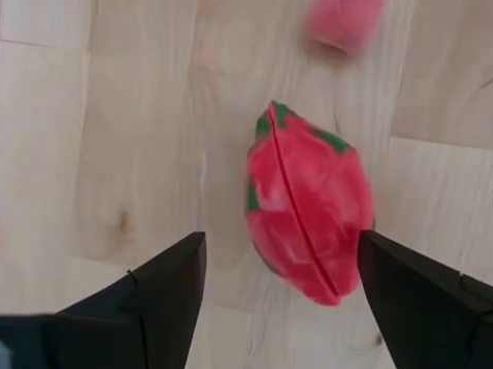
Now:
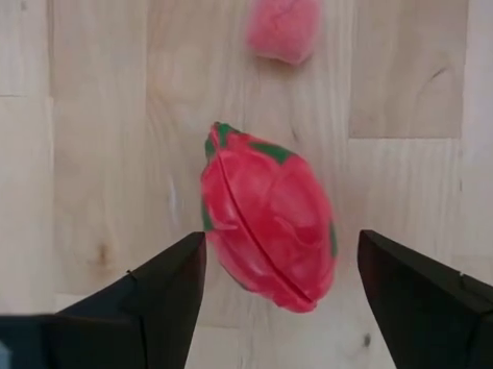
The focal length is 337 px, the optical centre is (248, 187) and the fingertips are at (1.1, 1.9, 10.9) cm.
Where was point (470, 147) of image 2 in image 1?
out of view
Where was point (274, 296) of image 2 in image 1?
[304, 285]
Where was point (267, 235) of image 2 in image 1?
[313, 222]
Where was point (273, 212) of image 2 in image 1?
[324, 200]
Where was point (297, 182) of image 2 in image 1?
[347, 172]
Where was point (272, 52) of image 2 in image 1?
[330, 37]
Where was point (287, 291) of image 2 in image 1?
[320, 281]
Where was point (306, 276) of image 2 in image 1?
[339, 270]
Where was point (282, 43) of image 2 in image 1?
[346, 29]
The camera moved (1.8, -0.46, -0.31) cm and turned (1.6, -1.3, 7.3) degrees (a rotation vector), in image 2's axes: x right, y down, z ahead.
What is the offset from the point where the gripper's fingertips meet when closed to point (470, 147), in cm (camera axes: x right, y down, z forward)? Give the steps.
Match in image 1: out of view, so can't triangulate
Depth by eye ≈ 14.4 cm
Right of the camera = (x - centre x) * depth / focal length = (470 - 248) * 14.4 / 337 = 9.5 cm
Down from the camera = (y - centre y) * depth / focal length = (147 - 187) * 14.4 / 337 = -1.7 cm
From the fingertips = (right, down, depth) - fingertips = (9.5, -1.7, 14.4) - (1.1, 1.9, 10.9) = (8.4, -3.6, 3.5) cm
Would closing now pinch that exact spot? no
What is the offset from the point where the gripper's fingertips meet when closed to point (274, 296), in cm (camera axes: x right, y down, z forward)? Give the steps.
Match in image 1: (304, 285)
Lens distortion: small
Corrected for the turn = (304, 285) rotated by (-1.6, 1.3, -7.3) degrees = (325, 287)
Shift in x = 325 - 274 = 51 px
Pixels from centre = 325 - 248 = 77 px
Depth = (focal length * move right - pixels from centre * move ahead) / shift = (337 * 1.8 - 77 * (-0.31)) / 51 = (606.6 - (-23.87)) / 51 = 630.47 / 51 = 12.4 cm
Right of the camera = (x - centre x) * depth / focal length = (274 - 248) * 12.4 / 337 = 1.0 cm
Down from the camera = (y - centre y) * depth / focal length = (296 - 187) * 12.4 / 337 = 4.0 cm
From the fingertips = (right, down, depth) - fingertips = (1.0, 4.0, 12.4) - (1.1, 1.9, 10.9) = (-0.1, 2.1, 1.5) cm
Would closing now pinch that exact spot? no
